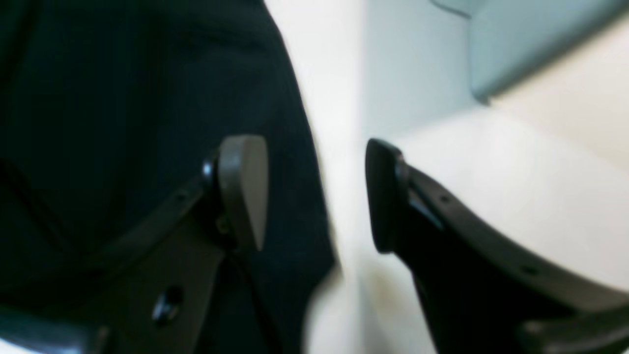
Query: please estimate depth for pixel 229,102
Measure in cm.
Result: 18.9 cm.
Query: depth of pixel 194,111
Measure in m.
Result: 0.181 m.
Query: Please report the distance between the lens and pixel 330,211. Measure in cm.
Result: 21.2 cm.
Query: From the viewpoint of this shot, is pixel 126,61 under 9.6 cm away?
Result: No.
